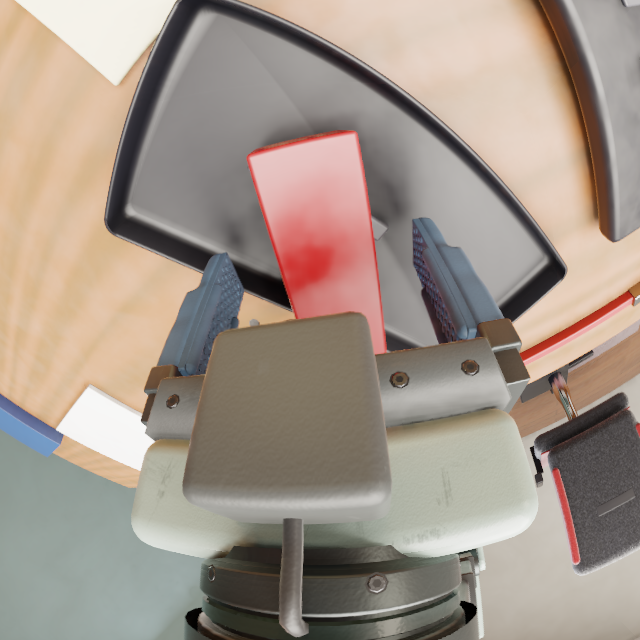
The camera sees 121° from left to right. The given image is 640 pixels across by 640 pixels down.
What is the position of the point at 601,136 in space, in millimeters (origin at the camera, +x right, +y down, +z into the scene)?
(160, -104, 96)

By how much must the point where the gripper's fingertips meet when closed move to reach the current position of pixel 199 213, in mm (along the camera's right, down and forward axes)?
(-72, -29, 7)

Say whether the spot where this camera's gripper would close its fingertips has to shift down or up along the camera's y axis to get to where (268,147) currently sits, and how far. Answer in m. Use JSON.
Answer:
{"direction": "up", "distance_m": 0.038}

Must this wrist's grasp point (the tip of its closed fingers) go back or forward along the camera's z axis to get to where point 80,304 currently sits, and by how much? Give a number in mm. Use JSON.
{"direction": "forward", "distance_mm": 58}

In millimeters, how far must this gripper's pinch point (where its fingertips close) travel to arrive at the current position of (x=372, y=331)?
49

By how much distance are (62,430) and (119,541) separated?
152.1 cm

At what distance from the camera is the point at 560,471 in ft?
3.17

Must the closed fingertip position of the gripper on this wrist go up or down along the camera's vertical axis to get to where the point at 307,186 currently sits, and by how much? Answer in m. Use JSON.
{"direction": "up", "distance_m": 0.020}

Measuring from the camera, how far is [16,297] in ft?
0.66

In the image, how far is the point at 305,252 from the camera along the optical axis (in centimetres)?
13.1

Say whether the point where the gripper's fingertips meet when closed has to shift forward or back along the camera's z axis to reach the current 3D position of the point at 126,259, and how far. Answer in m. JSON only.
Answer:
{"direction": "forward", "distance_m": 0.030}

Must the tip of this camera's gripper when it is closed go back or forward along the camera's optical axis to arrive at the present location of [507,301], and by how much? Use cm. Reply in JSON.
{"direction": "forward", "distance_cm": 5.6}

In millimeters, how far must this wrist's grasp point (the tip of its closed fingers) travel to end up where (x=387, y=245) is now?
50

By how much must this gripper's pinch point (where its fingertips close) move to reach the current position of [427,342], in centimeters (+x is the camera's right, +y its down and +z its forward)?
(9.1, 5.2, 9.3)

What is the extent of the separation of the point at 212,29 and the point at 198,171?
3.10 inches

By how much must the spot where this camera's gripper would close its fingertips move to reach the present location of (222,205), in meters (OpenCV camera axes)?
(-0.057, -0.032, 0.005)

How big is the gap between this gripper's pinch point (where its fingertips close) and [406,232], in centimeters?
5.8

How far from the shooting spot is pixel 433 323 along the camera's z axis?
0.399 feet

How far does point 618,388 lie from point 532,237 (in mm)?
3639

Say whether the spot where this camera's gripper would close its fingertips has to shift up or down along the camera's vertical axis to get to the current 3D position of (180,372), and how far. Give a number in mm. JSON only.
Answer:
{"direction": "down", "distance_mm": 52}
